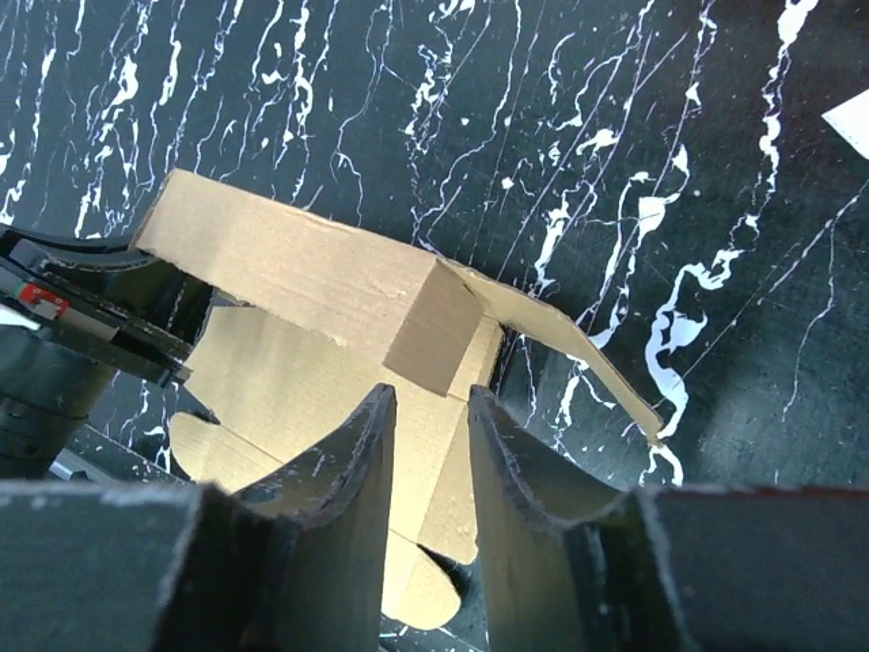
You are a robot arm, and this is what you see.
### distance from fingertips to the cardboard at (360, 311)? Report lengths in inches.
3.1

